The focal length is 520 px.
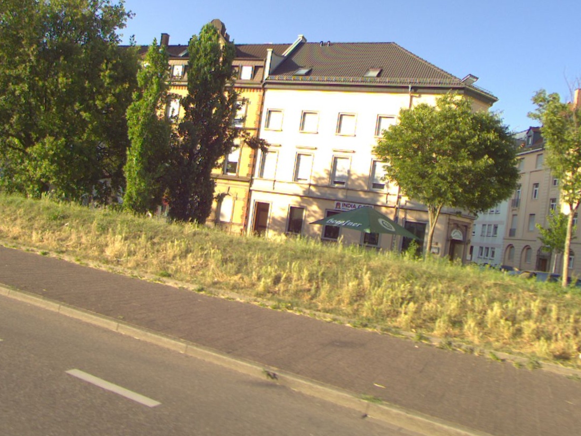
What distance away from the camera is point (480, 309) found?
8.40 meters

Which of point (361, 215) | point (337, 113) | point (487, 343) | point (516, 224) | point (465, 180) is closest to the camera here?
point (487, 343)

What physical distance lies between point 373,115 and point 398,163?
14.1 meters

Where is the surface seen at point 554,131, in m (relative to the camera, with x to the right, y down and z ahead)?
(6.37, -2.01, 13.14)

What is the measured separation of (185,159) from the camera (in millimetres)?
24429

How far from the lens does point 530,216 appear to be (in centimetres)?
5927

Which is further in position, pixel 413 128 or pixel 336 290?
pixel 413 128

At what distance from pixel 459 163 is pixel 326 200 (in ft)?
54.2

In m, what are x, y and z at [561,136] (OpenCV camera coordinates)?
(6.56, -1.92, 13.18)

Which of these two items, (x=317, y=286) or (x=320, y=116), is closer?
(x=317, y=286)

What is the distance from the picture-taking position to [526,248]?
59337 millimetres

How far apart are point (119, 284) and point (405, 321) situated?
14.9 ft

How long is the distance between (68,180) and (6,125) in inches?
146

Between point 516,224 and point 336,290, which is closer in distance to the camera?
point 336,290

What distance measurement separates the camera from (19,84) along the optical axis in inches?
834

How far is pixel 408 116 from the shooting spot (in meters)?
21.5

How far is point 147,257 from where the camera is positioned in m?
10.6

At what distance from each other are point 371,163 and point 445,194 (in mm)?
14475

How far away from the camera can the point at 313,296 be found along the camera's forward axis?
8884 millimetres

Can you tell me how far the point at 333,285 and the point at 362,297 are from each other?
0.68m

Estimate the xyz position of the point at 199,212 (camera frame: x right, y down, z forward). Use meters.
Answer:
(-4.35, -0.26, 24.46)

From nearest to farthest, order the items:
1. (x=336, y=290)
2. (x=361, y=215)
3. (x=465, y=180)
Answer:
1. (x=336, y=290)
2. (x=465, y=180)
3. (x=361, y=215)

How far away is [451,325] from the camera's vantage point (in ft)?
26.7
